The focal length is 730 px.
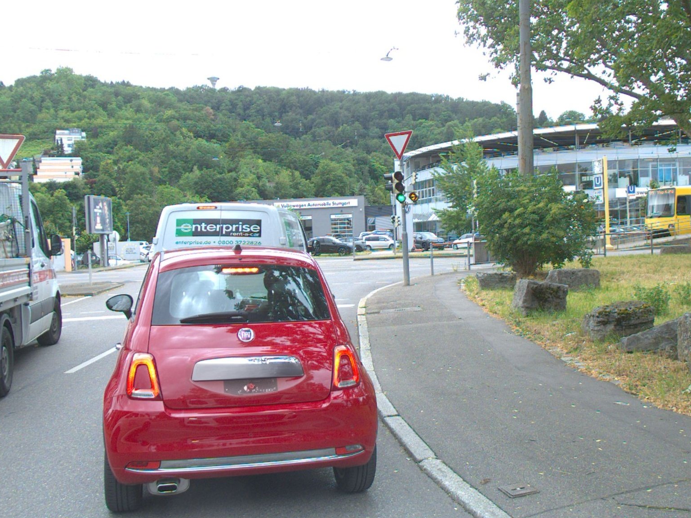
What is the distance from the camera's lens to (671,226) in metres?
44.1

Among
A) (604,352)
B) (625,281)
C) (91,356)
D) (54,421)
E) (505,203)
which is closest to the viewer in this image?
(54,421)

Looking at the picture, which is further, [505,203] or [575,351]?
[505,203]

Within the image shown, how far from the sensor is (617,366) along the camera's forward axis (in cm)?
768

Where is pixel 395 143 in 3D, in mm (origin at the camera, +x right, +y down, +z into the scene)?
(1375, -3006, 19766)

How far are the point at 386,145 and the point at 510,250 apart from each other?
14.5 feet

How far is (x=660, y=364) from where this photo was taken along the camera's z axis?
7.45 m

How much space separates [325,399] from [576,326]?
646 centimetres

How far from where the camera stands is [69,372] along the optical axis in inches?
345

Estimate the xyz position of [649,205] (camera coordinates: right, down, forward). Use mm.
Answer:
(19547, -3239, 46297)

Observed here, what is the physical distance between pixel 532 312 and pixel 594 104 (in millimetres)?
15666

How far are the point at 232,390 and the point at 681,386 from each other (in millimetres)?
4403

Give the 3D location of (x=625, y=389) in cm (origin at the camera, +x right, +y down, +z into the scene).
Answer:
(263, 117, 680)

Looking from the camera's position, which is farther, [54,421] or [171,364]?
[54,421]

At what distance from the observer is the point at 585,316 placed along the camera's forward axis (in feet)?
33.6

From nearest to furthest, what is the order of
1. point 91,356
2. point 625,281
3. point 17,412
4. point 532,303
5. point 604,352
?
point 17,412, point 604,352, point 91,356, point 532,303, point 625,281

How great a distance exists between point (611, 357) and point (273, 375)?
5180mm

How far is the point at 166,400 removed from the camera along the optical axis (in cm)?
392

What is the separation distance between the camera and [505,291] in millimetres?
15101

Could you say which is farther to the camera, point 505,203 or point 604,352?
point 505,203

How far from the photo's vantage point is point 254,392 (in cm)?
398

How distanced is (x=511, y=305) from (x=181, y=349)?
9.34 metres

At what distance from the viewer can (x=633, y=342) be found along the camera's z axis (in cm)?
814
